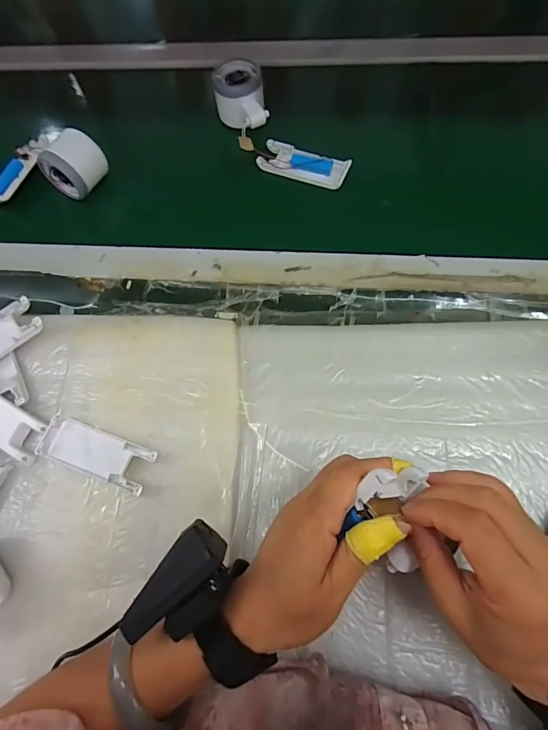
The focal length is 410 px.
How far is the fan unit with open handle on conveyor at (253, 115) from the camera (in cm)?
47.7
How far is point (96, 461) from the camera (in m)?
0.35
